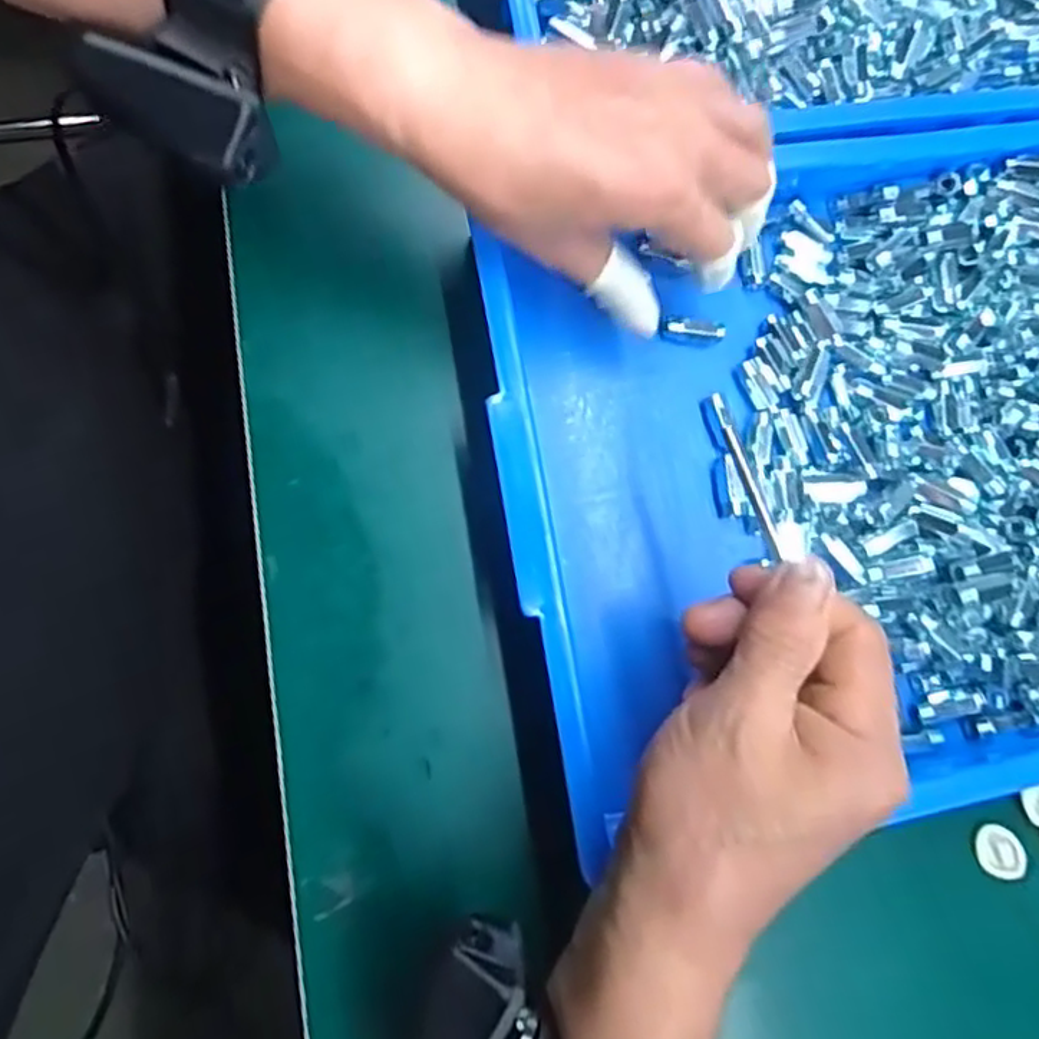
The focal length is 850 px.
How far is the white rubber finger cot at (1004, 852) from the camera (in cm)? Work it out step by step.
Endpoints: (1000, 825), (1000, 881)
Real size ≈ 2.4 cm
Size in the image = 881 − 825 = 56 px
Depth = focal length × real size / size in the image = 850 × 2.4 / 56 = 36.4 cm
